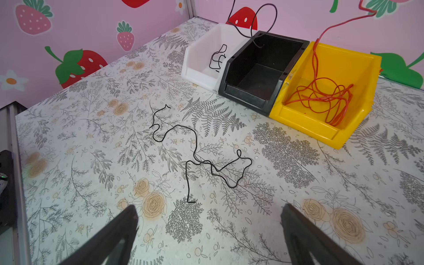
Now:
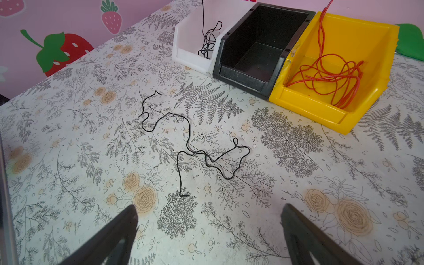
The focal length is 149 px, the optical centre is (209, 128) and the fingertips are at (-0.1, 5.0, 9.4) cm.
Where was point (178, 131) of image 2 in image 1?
[185, 141]
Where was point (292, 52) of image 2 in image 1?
[290, 75]
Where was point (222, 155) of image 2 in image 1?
[226, 165]
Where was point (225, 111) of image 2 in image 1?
[229, 125]
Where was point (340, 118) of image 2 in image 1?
[332, 135]
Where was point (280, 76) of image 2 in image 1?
[279, 95]
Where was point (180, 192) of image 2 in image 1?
[188, 199]
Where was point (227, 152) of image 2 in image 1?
[231, 162]
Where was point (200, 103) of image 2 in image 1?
[206, 117]
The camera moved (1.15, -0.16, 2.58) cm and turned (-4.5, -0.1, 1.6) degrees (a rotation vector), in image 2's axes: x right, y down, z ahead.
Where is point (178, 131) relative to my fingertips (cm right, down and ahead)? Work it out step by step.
In image 1: (185, 141)
Lens distortion: small
Without the rotation = (185, 141) rotated by (4.5, 0.1, -1.6) degrees = (186, 130)
Shift in x = 186 − 178 = 8 px, too small to triangulate
Depth ≈ 28.8 cm
Right of the camera ≈ -6.1 cm
Down from the camera ≈ 0.4 cm
From the fingertips = (right, down, depth) − fingertips = (-6.1, 0.4, 28.8) − (-0.1, 5.0, 9.4) = (-6.0, -4.6, 19.4) cm
Between the fingers? no
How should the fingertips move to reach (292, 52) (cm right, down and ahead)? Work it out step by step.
In image 1: (290, 75)
Lens distortion: small
Without the rotation = (290, 75) rotated by (4.5, 0.1, -1.6) degrees = (291, 59)
Shift in y = 59 − 52 = 7 px, too small to triangulate
Depth ≈ 23.3 cm
Right of the camera ≈ 13.1 cm
Down from the camera ≈ -11.3 cm
From the fingertips = (right, down, depth) − fingertips = (13.1, -11.3, 23.3) − (-0.1, 5.0, 9.4) = (13.2, -16.3, 13.9) cm
Between the fingers? no
